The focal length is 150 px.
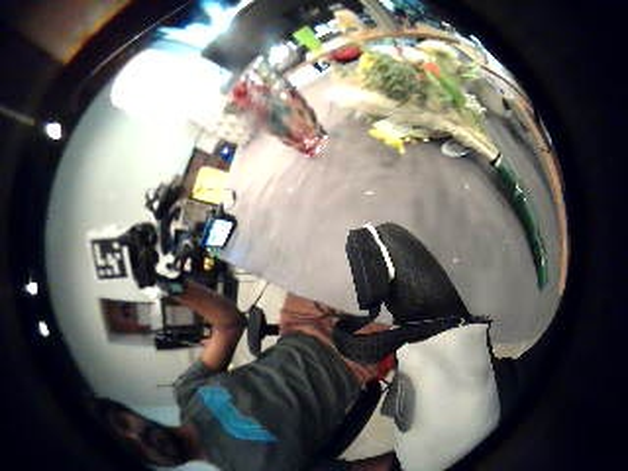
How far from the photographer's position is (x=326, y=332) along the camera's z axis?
1.413 ft

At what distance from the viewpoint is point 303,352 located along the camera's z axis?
0.366 meters

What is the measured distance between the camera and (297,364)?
1.061 feet

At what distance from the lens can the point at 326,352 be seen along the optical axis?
37.9 centimetres

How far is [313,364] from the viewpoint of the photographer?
1.089 ft

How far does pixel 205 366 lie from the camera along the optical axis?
0.303m

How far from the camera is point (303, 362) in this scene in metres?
0.327

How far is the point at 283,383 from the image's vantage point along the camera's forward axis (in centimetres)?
25.5
